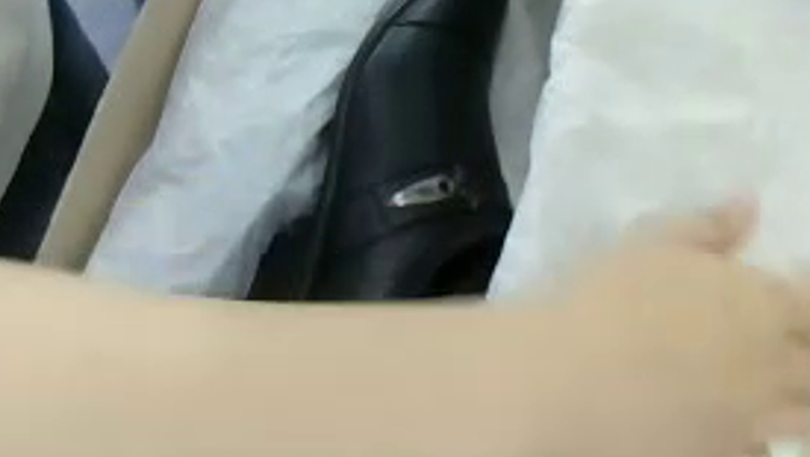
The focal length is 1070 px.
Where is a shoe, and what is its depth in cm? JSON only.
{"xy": [407, 225], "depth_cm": 48.9}
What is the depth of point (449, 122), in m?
0.513
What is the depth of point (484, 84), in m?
0.532
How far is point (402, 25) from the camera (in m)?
0.530
